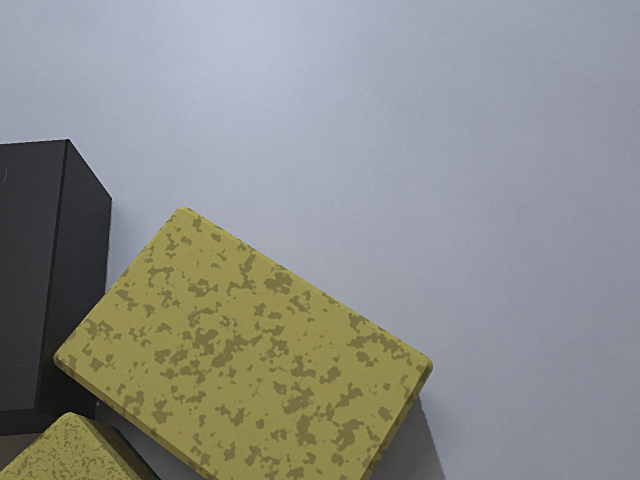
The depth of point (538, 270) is 0.223 m.
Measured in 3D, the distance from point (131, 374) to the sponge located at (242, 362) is 0.032 m.
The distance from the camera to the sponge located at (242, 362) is 0.171 m.
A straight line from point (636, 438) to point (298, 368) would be 0.119 m long.
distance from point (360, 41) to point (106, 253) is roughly 0.144 m
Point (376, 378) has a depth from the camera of 0.169 m.
